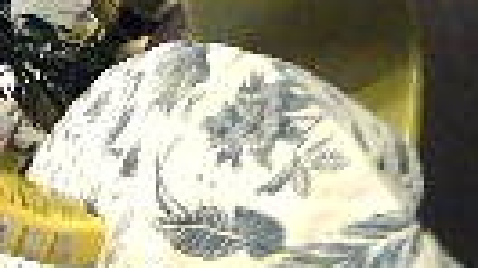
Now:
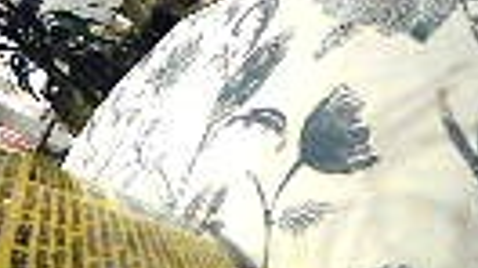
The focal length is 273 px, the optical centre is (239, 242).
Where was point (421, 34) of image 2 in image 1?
[169, 111]
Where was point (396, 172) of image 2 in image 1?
[140, 177]
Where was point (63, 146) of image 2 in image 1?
[29, 142]
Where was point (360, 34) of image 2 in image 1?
[154, 109]
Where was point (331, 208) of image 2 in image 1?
[123, 192]
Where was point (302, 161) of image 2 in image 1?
[121, 173]
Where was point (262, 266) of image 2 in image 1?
[104, 216]
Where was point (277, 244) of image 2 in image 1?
[109, 207]
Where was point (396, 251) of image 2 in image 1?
[133, 205]
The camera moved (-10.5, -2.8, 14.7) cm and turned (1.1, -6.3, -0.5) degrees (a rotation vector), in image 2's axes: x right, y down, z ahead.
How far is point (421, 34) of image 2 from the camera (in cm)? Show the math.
Match in image 1: (169, 111)
Lens distortion: too large to triangulate
Depth by eye ~ 7.6 cm
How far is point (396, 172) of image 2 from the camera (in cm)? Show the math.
Match in image 1: (140, 177)
Lens distortion: too large to triangulate
Depth by eye ~ 7.5 cm
